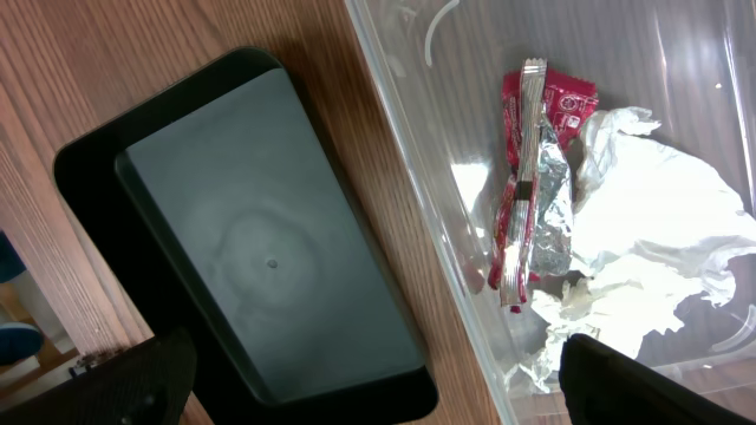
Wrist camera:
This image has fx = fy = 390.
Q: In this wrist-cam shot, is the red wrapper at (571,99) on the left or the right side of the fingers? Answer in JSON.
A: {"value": "right"}
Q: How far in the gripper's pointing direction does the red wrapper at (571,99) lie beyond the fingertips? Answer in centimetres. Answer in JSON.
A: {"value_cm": 13.0}
